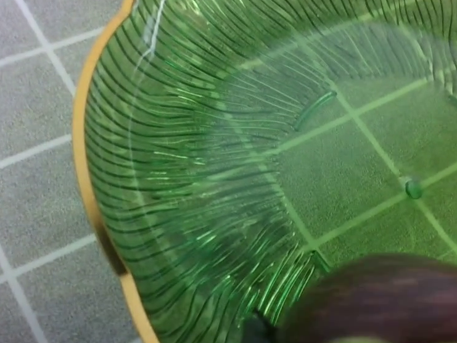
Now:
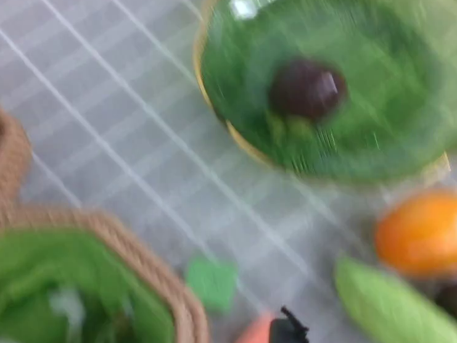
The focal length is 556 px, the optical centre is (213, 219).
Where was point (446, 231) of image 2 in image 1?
out of view
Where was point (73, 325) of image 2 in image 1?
out of view
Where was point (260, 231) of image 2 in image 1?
out of view
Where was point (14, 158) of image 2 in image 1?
out of view
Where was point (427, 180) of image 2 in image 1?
out of view
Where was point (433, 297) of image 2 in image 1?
out of view
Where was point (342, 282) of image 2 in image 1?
out of view
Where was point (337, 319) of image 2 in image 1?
out of view
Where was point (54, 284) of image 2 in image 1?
out of view
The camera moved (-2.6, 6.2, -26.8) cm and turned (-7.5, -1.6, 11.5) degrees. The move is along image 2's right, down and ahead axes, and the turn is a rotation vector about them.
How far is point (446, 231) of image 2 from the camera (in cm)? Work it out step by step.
Same point in image 1: out of view, so can't triangulate
Depth ≈ 38.7 cm
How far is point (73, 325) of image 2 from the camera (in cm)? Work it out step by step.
Same point in image 1: out of view, so can't triangulate
Depth ≈ 37.7 cm
